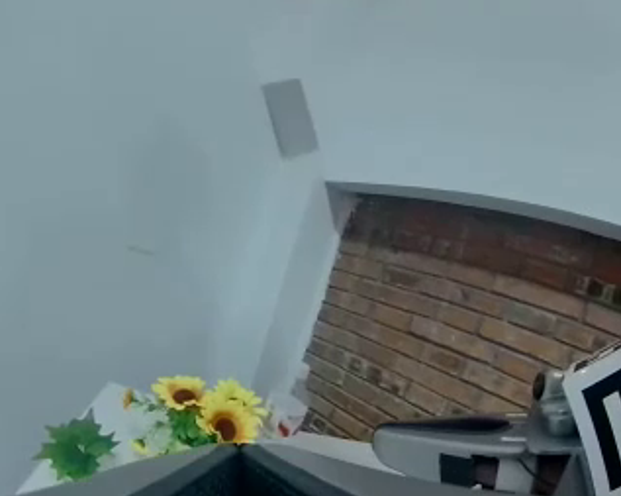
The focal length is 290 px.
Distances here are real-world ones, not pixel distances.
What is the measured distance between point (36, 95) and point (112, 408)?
655 millimetres

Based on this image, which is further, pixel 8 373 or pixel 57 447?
pixel 8 373

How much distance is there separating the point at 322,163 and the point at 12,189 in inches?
31.53

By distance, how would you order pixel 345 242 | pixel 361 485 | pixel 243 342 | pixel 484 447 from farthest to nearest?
pixel 345 242, pixel 243 342, pixel 484 447, pixel 361 485

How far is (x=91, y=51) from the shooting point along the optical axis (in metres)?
0.479

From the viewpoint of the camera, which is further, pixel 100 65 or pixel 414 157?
pixel 414 157

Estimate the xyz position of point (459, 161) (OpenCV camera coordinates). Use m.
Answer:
(0.363, -0.213, 0.712)

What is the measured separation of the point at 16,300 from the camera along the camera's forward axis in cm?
41.2

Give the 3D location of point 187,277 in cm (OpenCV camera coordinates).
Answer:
(-33.2, 7.5, 75.0)

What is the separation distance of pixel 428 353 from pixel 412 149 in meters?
0.541

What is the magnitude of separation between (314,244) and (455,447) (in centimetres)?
81.1

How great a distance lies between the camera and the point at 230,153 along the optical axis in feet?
2.670

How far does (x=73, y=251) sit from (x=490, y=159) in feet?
3.165

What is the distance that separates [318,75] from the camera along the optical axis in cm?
84.4

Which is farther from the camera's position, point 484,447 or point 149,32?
point 149,32

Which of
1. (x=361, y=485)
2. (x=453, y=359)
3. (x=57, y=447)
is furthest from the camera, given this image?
(x=453, y=359)

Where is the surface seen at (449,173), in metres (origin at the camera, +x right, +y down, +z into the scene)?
(0.339, -0.185, 0.719)

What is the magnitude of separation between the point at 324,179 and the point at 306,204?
4.01 inches

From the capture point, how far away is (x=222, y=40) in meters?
0.735

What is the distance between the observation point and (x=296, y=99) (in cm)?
83.5

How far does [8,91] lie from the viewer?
1.190 feet

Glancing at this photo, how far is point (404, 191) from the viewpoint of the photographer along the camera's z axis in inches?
32.13

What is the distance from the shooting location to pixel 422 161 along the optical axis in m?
0.760
